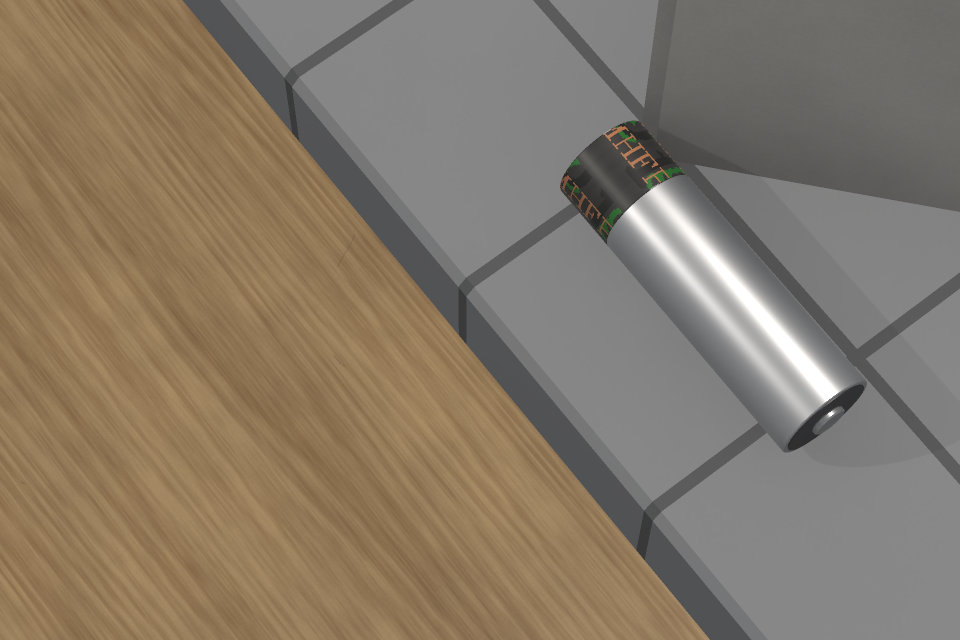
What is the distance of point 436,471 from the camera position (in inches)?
49.96

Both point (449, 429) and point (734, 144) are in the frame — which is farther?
point (449, 429)

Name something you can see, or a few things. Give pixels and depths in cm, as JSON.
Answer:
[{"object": "battery", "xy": [712, 286], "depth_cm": 51.0}]

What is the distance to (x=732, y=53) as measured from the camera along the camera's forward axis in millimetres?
496

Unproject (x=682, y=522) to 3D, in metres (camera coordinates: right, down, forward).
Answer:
(0.039, 0.039, 0.513)

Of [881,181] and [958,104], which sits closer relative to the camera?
[958,104]

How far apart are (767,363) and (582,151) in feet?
0.185

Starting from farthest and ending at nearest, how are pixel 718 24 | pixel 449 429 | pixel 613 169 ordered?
pixel 449 429, pixel 613 169, pixel 718 24

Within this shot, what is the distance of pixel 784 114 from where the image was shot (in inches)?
20.26

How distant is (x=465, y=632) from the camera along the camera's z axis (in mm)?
1239

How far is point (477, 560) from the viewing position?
1.252 meters

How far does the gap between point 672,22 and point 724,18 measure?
0.051 ft

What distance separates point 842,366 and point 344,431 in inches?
30.85

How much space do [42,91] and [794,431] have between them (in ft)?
2.945

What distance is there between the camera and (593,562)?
49.29 inches

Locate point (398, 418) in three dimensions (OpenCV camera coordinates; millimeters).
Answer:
(-39, 47, 1279)

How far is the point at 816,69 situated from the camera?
1.626ft

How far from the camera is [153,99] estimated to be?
1343mm
